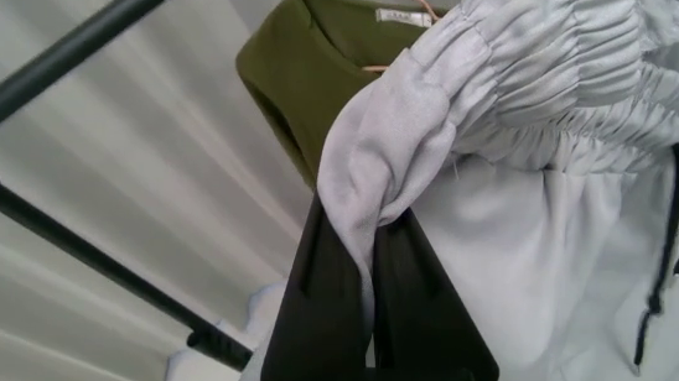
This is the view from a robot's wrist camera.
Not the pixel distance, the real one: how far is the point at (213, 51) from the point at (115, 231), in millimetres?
Roughly 570 millimetres
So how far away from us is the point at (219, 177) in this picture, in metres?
Roughly 1.200 metres
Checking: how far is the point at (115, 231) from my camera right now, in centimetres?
Roughly 108.9 centimetres
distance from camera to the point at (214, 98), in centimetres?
Roughly 104.3 centimetres
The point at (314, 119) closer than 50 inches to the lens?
Yes
